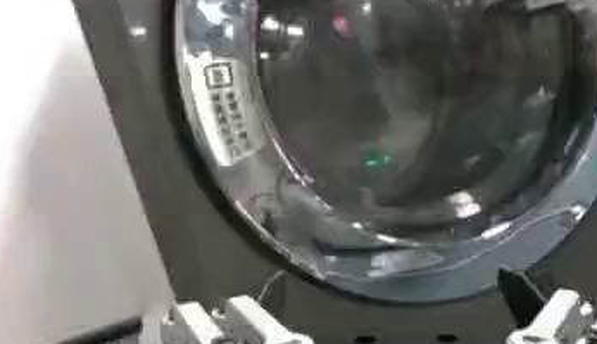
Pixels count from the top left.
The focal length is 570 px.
Input: i need the depth for the door @ (406, 52)
Measure in millimetres.
Output: approximately 648 mm
